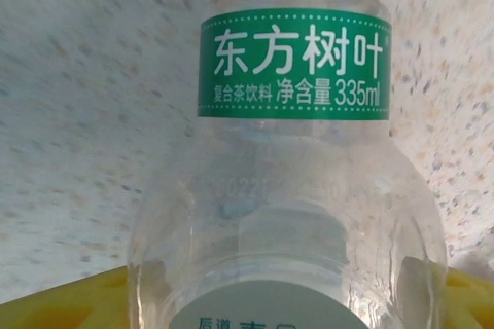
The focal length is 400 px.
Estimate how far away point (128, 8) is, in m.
0.157
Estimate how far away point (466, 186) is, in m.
0.151
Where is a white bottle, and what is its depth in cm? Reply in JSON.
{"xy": [292, 290], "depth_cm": 6.2}
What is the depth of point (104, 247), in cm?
16.7
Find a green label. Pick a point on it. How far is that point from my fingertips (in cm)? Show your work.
Where the fingertips would meet: pixel (279, 283), depth: about 9.3 cm
Green label: pixel (277, 64), depth: about 7.7 cm
Forward = object depth - fingertip depth = 7.7 - 9.3 = -1.6 cm
Right of the fingertips: about -0.1 cm
Down from the fingertips: about -4.8 cm
Distance = sqrt(forward^2 + right^2 + down^2) = sqrt((-1.6)^2 + (-0.1)^2 + (-4.8)^2) = 5.1 cm
